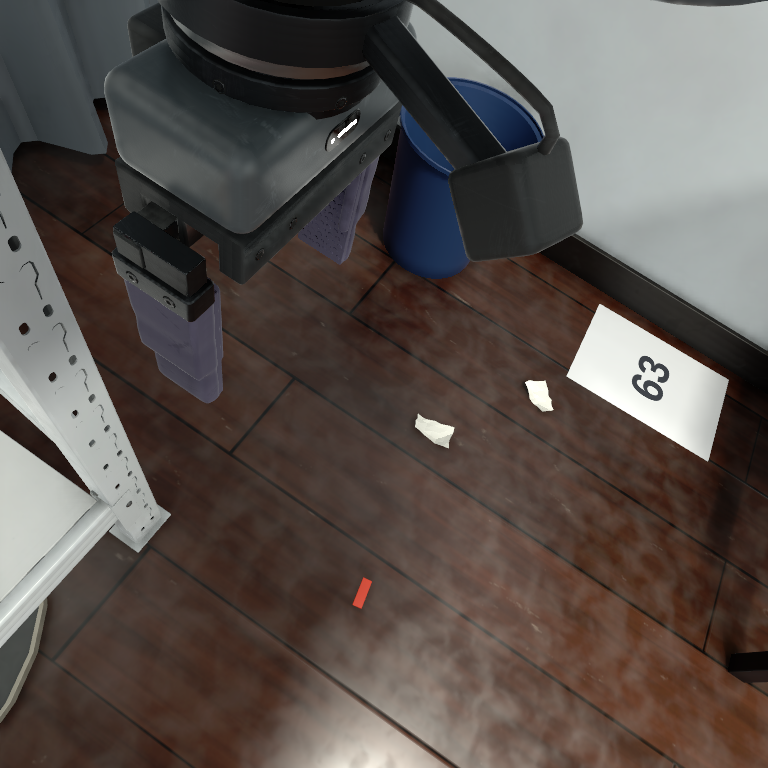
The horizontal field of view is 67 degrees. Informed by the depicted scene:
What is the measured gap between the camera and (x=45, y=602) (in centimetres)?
71.2

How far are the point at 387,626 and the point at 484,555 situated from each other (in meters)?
0.183

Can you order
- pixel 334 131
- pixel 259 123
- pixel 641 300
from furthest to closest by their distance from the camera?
1. pixel 641 300
2. pixel 334 131
3. pixel 259 123

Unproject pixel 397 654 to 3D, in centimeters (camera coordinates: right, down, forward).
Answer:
(1.8, 36.8, 78.1)

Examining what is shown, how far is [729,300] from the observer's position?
3.506ft

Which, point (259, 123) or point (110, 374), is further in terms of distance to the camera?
point (110, 374)

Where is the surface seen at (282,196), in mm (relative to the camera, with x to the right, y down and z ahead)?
(-30, -55, 169)

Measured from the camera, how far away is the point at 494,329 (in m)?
1.082

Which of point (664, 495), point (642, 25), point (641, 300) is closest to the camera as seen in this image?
point (642, 25)

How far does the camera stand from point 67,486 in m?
0.616

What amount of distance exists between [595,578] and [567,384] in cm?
34.4

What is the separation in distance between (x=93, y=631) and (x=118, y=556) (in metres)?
0.093

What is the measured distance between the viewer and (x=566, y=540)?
91.3 cm

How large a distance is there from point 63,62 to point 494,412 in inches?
33.75

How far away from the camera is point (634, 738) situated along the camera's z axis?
0.797m

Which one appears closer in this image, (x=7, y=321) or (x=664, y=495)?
(x=7, y=321)

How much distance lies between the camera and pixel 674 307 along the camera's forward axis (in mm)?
1127

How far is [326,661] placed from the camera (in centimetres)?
75.8

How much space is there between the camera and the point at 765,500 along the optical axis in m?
1.034

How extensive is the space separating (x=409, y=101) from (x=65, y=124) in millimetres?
1021

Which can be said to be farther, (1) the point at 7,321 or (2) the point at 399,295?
(2) the point at 399,295

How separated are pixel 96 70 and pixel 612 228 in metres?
0.977

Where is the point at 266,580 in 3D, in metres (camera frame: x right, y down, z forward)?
(-0.161, 0.270, 0.788)
